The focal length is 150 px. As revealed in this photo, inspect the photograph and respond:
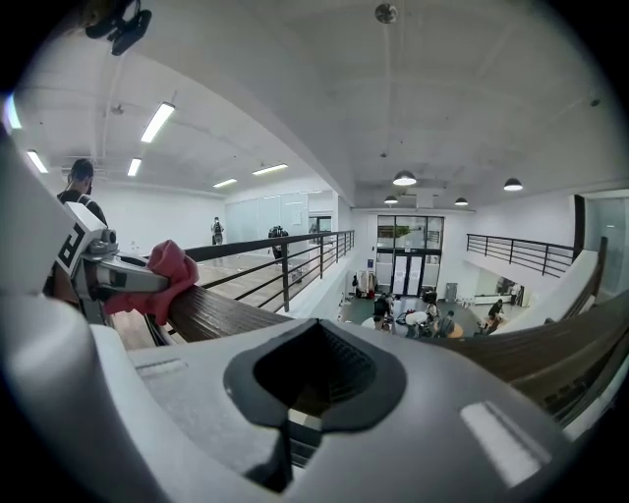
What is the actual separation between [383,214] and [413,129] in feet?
14.255

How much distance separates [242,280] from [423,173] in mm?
6837

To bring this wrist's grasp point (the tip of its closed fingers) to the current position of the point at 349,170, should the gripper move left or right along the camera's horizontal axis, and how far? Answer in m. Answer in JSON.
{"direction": "right", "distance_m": 0.963}

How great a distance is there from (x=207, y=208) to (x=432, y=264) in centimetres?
1096.1

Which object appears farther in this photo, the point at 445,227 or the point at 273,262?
the point at 445,227

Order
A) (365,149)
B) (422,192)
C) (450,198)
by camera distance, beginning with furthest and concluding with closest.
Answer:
(450,198)
(422,192)
(365,149)

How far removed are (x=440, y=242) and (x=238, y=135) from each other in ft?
30.233

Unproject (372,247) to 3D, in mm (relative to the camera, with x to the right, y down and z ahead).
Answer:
(2612, -75, 7131)

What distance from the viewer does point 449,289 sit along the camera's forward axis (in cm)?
594.0

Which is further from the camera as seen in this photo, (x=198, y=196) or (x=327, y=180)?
(x=198, y=196)

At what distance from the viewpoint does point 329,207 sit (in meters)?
6.699

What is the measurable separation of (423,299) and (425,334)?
338.6 cm

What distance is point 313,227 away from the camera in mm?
8084

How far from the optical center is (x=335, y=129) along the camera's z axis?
2.718 m

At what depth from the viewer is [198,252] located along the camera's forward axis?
0.694m

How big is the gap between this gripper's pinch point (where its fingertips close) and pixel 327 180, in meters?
3.225

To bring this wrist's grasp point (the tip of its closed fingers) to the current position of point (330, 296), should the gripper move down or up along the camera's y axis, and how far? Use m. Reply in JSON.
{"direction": "down", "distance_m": 0.812}

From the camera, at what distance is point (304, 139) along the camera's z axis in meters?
1.559

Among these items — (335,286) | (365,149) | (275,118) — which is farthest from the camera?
(365,149)

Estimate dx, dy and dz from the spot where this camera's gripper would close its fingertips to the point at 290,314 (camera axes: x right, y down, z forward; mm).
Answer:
(-329, 690, 1451)

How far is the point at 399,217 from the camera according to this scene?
6.780 m

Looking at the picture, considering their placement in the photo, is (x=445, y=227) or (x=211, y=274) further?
(x=445, y=227)

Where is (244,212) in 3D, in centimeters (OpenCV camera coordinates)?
(-315.7, -148.9, 564.6)

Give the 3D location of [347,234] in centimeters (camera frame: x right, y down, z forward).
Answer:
(106.1, -56.3, 574.6)

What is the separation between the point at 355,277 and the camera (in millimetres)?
7521

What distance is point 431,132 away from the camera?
253.4 centimetres

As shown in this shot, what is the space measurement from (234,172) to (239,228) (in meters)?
2.355
